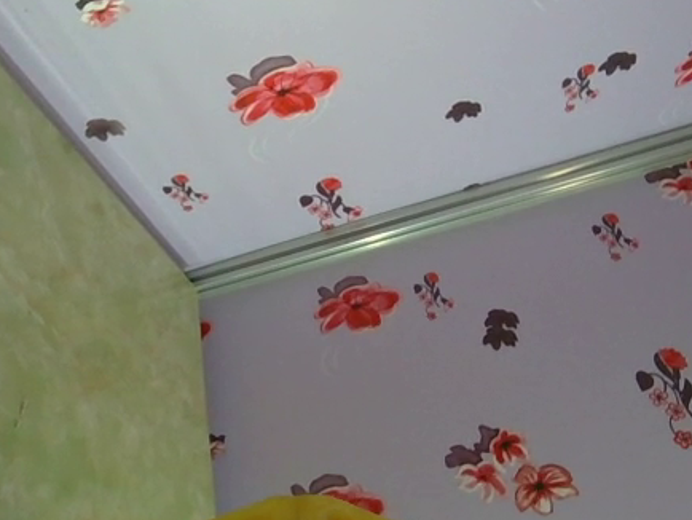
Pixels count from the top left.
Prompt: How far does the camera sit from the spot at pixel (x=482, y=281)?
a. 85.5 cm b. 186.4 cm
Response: a.

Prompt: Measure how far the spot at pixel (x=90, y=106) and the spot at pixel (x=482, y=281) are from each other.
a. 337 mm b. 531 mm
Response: b.

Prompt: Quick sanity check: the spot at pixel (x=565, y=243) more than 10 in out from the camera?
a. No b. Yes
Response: b.

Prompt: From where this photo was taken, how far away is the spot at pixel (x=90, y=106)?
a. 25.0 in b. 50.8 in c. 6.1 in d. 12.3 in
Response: a.

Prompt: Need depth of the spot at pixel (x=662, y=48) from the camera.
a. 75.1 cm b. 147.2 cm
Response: a.

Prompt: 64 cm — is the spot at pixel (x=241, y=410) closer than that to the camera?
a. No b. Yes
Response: a.

